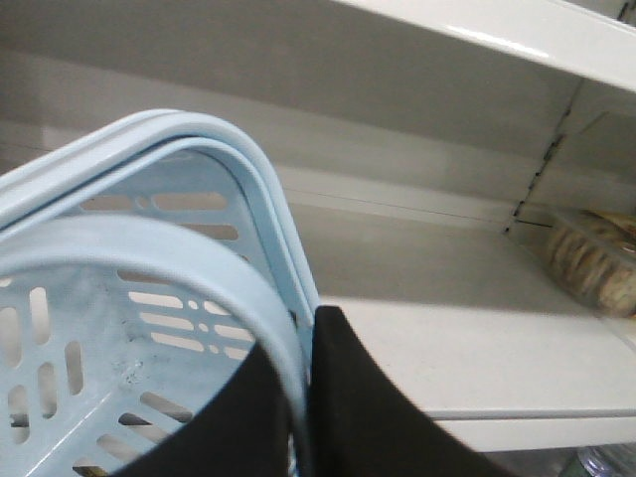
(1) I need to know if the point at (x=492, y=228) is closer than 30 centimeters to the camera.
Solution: No.
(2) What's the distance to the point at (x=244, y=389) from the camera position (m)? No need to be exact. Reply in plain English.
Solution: In this image, the depth of the point at (x=244, y=389) is roughly 0.09 meters.
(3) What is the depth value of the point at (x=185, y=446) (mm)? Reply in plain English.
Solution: The point at (x=185, y=446) appears at a camera distance of 72 millimeters.
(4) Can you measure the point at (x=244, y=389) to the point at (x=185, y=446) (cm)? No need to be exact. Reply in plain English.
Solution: The straight-line distance between the point at (x=244, y=389) and the point at (x=185, y=446) is 2 centimeters.
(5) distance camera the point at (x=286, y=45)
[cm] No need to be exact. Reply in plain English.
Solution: The camera is separated from the point at (x=286, y=45) by 56 centimeters.
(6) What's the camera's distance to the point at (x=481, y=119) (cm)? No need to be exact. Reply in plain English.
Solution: The point at (x=481, y=119) lies at roughly 68 centimeters from the camera.
